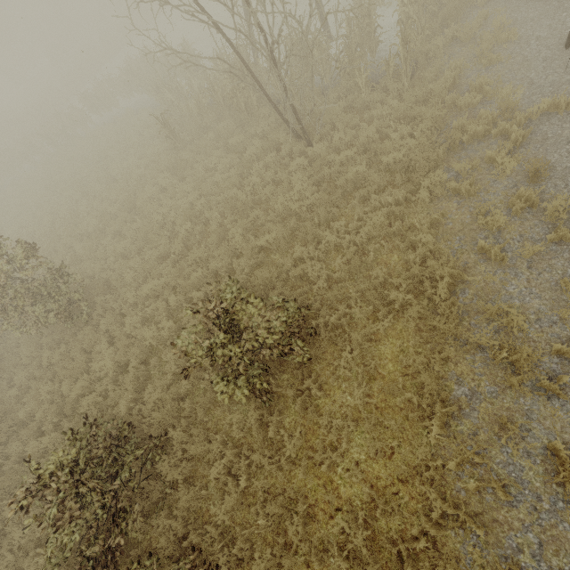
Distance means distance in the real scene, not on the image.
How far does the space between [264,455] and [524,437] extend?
4357mm

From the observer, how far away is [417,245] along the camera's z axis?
631cm

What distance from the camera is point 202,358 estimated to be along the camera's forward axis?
493 centimetres

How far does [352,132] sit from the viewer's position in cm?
889

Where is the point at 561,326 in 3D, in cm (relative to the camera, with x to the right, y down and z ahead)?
(451, 68, 465)

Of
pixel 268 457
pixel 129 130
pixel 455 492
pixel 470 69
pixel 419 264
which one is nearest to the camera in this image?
pixel 455 492

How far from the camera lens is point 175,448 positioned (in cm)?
626

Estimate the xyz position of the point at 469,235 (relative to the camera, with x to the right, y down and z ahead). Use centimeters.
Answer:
(388, -104, 598)

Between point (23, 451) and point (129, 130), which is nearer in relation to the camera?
point (23, 451)

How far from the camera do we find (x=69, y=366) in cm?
866

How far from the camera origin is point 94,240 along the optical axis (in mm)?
12273

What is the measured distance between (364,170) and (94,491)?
31.0ft

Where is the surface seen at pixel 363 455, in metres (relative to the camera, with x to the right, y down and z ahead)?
(1.41, 3.06, 5.11)

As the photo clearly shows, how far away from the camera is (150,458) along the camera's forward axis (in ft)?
20.1

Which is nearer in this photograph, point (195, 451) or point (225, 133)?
point (195, 451)

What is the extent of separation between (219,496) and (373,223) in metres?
6.59

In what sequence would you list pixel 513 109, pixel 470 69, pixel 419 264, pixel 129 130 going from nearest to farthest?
pixel 419 264
pixel 513 109
pixel 470 69
pixel 129 130

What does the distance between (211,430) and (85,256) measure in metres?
9.78

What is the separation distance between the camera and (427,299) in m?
5.87

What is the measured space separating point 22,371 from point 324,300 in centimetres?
1079

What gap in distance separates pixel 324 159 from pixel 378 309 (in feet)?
17.1

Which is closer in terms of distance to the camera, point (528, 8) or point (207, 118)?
point (528, 8)

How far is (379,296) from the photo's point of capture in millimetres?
6000
